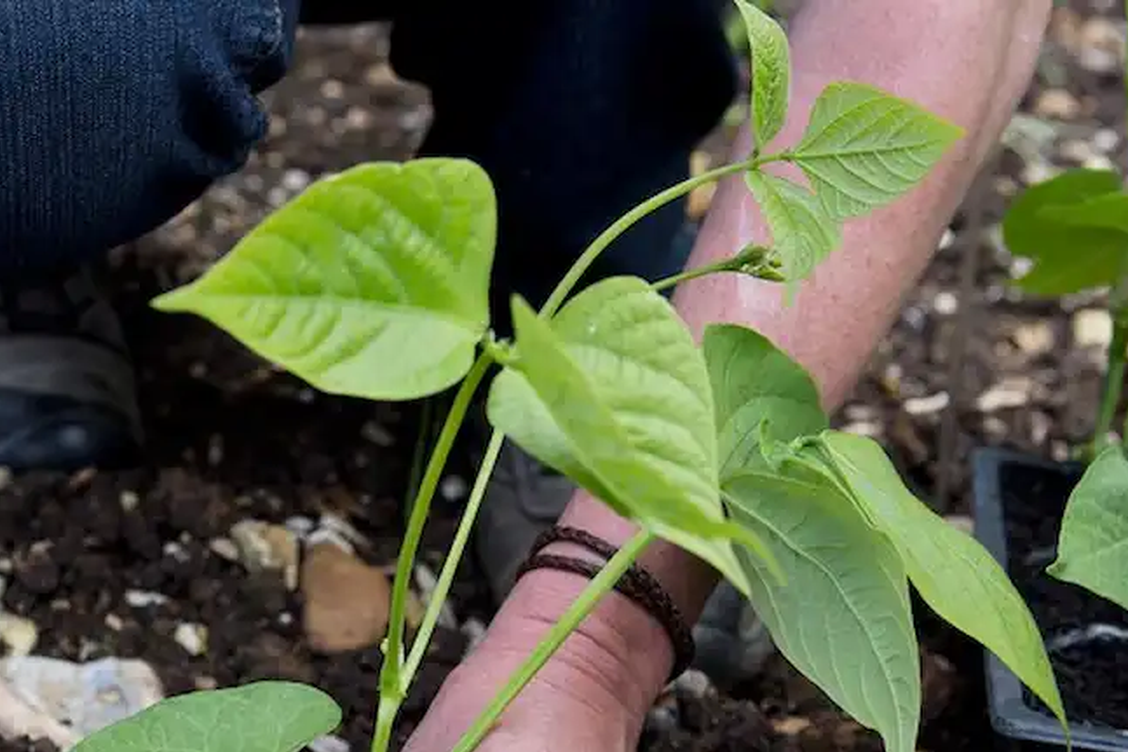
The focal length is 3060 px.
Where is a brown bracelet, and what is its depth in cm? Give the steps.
Position in the image: (625, 587)
Edges: (543, 533), (691, 639)
Size in pixels = sqrt((691 - 543)^2 + (639 - 533)^2) = 182 px
Real size: about 6.2 cm
Depth = focal length * real size / size in pixels = 3060 * 6.2 / 182 = 104.2 cm
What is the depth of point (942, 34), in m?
1.051
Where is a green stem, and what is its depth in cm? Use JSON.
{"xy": [398, 609], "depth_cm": 90.5}
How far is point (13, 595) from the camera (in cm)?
125.3
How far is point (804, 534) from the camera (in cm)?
91.8
